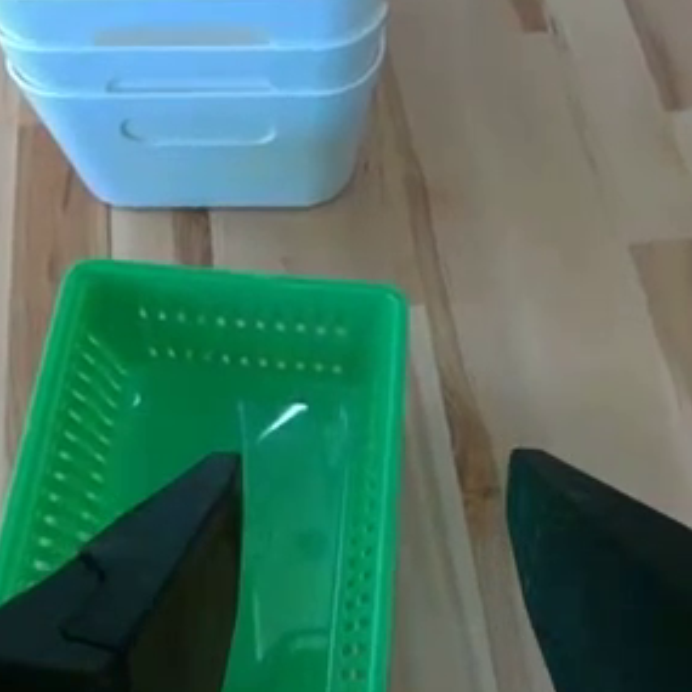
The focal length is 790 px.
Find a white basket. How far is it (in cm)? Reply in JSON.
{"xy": [188, 149], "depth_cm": 30.5}
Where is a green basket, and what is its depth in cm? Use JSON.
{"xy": [202, 360], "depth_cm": 30.3}
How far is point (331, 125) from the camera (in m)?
0.294
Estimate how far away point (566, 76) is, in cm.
38.0
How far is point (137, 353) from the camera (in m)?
0.297
